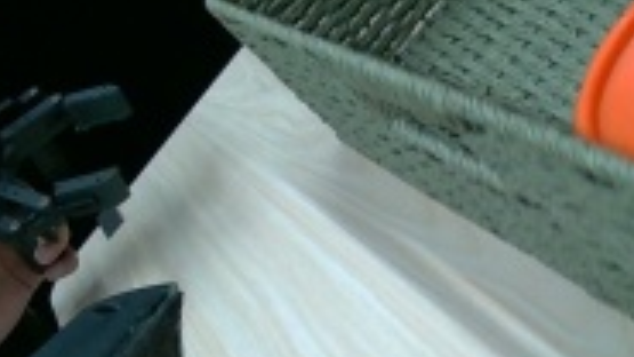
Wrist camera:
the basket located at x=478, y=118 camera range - 20.6 centimetres
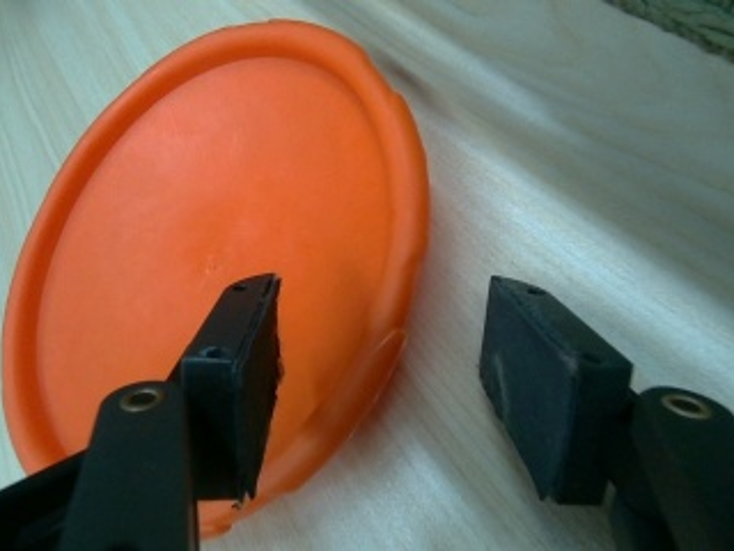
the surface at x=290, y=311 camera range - 12.5 centimetres
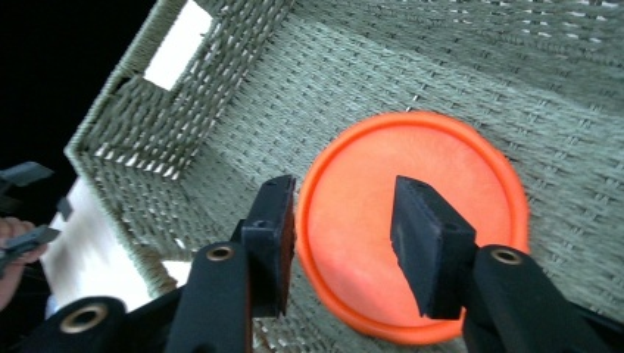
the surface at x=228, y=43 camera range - 31.6 centimetres
